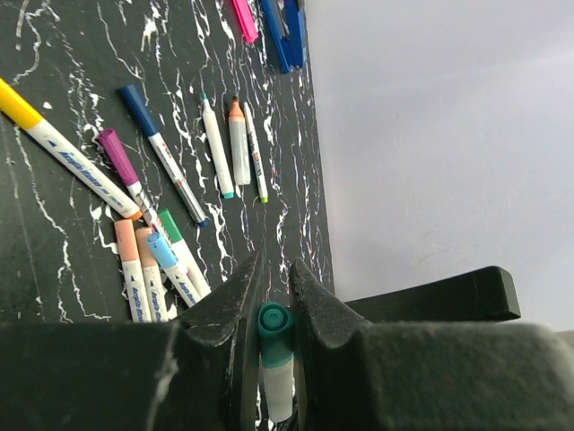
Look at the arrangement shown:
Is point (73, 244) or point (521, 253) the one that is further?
point (521, 253)

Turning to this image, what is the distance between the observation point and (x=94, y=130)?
0.806 feet

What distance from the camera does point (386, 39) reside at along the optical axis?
2.252 feet

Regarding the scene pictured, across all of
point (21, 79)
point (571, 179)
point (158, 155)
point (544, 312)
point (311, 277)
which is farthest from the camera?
point (544, 312)

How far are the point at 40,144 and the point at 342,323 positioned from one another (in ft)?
0.70

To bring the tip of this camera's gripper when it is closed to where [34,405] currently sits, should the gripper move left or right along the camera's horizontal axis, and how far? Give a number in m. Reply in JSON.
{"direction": "left", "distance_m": 0.019}

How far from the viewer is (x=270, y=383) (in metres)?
0.15

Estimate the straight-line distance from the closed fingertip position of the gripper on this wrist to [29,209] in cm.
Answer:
15.6

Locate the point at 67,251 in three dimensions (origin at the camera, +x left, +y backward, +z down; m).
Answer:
(0.136, -0.223, 0.022)

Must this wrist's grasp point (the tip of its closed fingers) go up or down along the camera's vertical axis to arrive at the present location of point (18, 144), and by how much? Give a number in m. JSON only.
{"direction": "up", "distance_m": 0.061}

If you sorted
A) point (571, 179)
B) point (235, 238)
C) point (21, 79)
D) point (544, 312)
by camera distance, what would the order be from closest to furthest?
point (21, 79) → point (235, 238) → point (571, 179) → point (544, 312)

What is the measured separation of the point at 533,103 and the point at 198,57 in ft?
1.93

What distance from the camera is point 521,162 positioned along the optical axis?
24.85 inches

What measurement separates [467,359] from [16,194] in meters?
0.24

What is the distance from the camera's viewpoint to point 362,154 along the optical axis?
0.73 meters

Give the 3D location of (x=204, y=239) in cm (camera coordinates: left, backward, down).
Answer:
(7.6, -35.5, 2.1)

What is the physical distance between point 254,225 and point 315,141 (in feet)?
1.03

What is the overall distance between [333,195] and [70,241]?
1.963 ft

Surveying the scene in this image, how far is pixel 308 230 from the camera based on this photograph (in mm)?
633

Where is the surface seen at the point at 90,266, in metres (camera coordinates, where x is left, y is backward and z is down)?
(0.129, -0.237, 0.033)

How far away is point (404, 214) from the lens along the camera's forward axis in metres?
0.72

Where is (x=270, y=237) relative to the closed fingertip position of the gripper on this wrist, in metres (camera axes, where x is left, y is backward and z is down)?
(0.012, -0.343, 0.008)

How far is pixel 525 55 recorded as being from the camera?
0.61 metres

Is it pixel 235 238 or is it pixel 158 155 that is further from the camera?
pixel 235 238

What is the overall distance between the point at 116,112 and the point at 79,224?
90mm

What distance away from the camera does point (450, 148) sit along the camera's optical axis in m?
0.67

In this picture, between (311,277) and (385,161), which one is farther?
(385,161)
